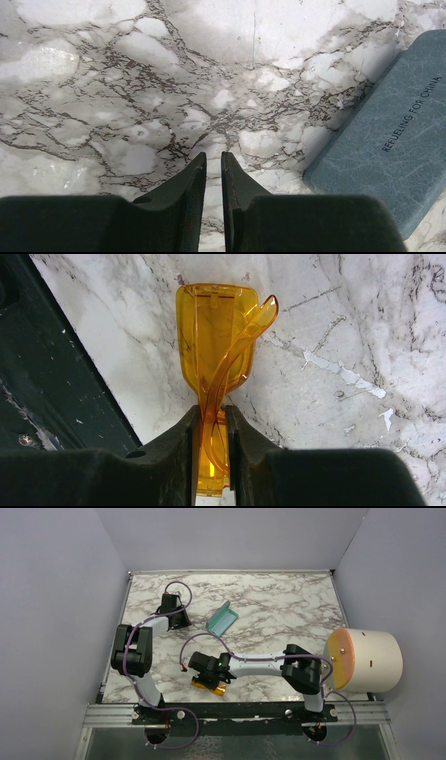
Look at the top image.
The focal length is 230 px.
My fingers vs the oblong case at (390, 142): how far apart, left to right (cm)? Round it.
Right: 12 cm

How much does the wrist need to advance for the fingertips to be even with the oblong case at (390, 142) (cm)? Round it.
Roughly 1 cm

